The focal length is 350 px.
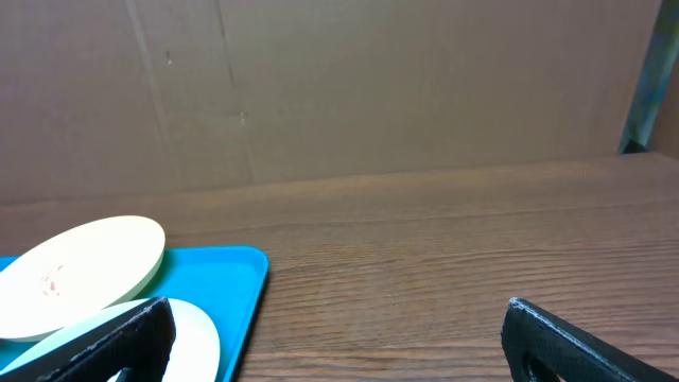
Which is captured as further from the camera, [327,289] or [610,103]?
[610,103]

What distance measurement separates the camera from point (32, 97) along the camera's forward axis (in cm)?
59.5

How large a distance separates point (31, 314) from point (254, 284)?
0.23 metres

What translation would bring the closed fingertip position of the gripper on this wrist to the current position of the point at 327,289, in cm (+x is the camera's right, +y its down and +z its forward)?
(-1.0, 7.1, 27.3)

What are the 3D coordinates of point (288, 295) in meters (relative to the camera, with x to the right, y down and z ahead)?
(-0.051, 0.112, 0.363)

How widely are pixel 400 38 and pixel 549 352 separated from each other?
1.788 ft

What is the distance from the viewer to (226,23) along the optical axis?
0.54 meters

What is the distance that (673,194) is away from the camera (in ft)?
1.53

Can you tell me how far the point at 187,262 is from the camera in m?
0.43

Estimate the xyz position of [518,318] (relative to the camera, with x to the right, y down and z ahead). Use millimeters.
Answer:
(46, 33, 87)

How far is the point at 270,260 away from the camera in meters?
0.42

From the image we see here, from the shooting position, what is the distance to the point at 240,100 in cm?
59.0

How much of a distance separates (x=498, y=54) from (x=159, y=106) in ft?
1.88

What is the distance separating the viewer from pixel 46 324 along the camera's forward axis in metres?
0.34

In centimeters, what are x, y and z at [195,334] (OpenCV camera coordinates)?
(-12.8, 13.2, 31.1)

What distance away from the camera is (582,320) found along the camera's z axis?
11.74 inches

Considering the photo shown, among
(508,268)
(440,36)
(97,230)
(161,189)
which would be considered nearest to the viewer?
(508,268)

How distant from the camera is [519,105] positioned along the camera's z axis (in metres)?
0.58

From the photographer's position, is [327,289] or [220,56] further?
[220,56]

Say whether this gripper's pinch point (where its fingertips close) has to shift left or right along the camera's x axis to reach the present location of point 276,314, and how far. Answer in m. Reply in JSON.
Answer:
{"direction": "left", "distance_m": 0.059}

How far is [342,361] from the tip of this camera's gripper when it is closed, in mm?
221

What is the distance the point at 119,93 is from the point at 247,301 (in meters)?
0.46

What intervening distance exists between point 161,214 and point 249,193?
0.15 meters

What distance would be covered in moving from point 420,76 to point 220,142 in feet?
1.21

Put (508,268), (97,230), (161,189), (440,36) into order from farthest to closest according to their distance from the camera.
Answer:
(161,189), (440,36), (97,230), (508,268)

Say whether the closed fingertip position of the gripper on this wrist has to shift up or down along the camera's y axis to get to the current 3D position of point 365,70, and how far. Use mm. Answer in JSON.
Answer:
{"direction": "up", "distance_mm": 230}
